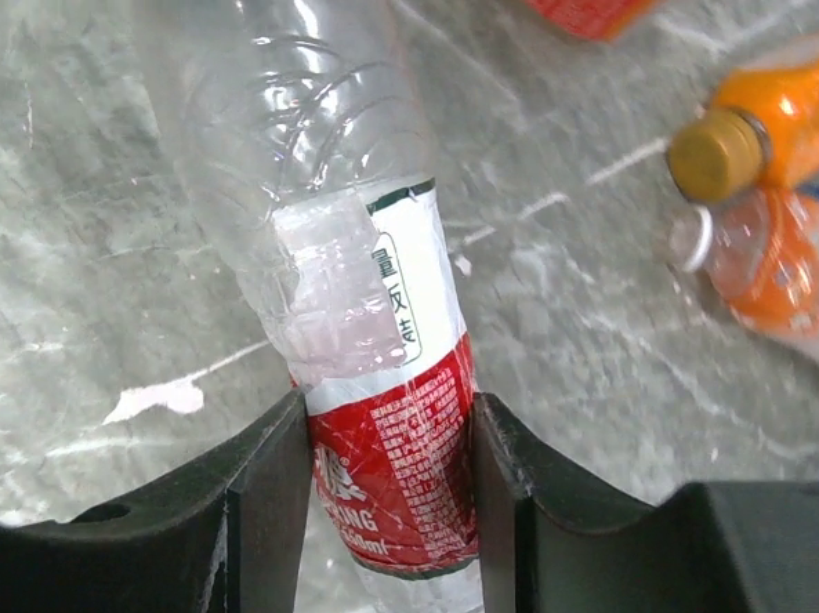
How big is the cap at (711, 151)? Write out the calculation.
Real size ≈ 3.8 cm
Edge pixels: (693, 123), (738, 191)
Size in pixels = sqrt((738 - 693)^2 + (191 - 123)^2) = 82 px
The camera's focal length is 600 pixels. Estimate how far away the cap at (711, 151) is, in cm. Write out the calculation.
Depth = focal length * real size / size in pixels = 600 * 3.8 / 82 = 27.8 cm
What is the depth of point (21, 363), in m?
0.201
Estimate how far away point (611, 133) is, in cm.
28.9
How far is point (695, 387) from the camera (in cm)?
31.3
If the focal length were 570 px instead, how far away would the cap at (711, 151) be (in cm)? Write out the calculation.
Depth = focal length * real size / size in pixels = 570 * 3.8 / 82 = 26.4 cm
